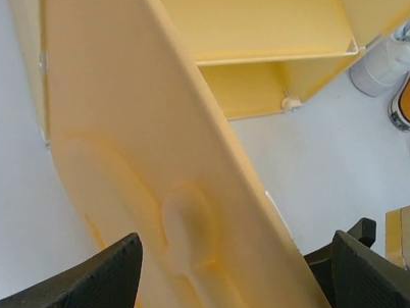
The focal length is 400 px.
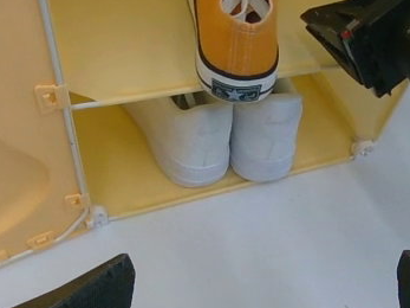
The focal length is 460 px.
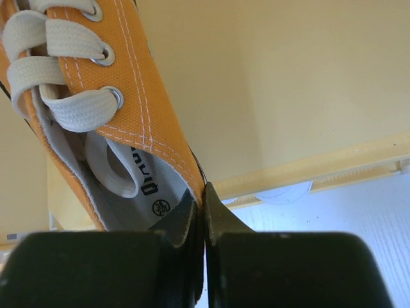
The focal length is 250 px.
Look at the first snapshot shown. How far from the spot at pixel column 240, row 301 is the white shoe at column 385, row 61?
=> About 560mm
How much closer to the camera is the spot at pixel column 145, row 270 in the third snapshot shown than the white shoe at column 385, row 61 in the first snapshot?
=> 588mm
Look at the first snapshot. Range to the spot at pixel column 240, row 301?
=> About 176mm
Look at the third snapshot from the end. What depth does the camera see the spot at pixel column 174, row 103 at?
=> About 160mm
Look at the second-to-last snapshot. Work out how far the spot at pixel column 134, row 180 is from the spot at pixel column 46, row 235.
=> About 111mm
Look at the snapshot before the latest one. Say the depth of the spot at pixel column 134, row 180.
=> About 515mm
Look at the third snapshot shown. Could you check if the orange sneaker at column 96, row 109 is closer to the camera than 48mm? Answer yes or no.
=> No
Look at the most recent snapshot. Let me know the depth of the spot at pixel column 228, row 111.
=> About 184mm
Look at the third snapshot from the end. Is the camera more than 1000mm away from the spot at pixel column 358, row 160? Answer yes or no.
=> No
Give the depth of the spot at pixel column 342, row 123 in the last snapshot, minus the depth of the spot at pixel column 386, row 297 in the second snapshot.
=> -296mm
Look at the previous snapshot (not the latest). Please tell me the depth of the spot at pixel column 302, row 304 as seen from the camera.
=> About 439mm
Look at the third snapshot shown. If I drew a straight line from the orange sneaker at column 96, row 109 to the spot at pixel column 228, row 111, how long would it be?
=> About 112mm
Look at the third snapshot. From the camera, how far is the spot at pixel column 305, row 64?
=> About 168mm
